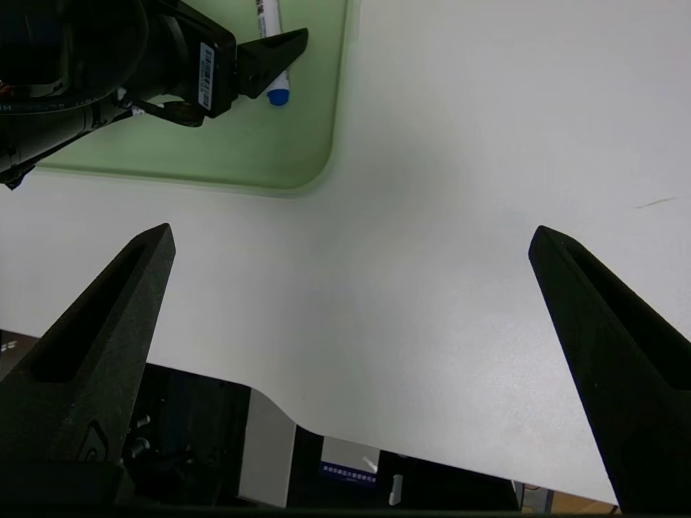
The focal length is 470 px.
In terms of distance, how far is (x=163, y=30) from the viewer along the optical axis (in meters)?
0.243

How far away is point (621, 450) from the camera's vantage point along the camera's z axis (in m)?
0.081

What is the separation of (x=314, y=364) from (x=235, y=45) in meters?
0.214

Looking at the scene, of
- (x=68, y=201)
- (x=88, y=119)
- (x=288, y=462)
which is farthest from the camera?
(x=288, y=462)

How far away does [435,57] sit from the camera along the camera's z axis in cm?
31.2

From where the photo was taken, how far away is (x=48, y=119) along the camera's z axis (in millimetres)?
214

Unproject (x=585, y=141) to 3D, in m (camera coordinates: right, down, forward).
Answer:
(0.147, -0.072, 0.297)

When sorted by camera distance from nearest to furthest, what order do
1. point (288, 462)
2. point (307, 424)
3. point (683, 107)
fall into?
1. point (683, 107)
2. point (307, 424)
3. point (288, 462)

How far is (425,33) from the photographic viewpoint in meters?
0.312

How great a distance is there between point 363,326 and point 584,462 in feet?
0.534

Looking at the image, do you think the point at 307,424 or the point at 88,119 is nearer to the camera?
the point at 88,119

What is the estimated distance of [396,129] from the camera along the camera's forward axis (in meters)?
0.318

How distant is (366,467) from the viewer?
444 millimetres

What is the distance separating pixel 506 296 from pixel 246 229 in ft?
0.608

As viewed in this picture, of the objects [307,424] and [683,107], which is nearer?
[683,107]

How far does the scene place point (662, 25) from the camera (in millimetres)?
288

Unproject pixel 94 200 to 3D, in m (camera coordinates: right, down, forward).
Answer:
(-0.204, -0.048, 0.365)

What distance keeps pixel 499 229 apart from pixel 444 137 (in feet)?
0.229

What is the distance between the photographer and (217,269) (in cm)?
34.7

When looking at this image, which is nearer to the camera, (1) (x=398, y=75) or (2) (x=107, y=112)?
(2) (x=107, y=112)

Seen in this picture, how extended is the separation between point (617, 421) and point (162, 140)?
1.140 ft

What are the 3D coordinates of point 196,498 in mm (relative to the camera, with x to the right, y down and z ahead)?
(-163, 262, 495)

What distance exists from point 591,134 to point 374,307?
6.81 inches
